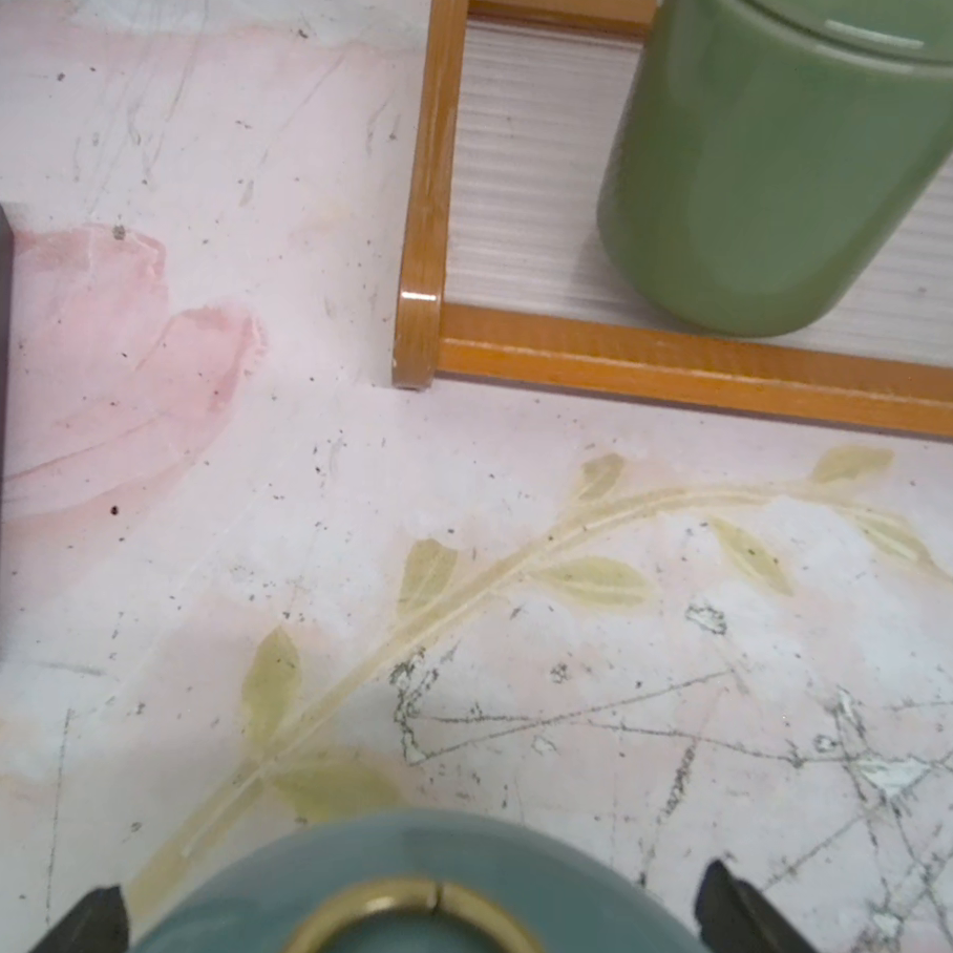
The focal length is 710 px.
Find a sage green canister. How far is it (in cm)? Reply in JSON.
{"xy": [839, 39], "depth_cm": 13.3}
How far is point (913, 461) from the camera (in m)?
0.205
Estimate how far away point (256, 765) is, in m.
0.152
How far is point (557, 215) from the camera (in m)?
0.227
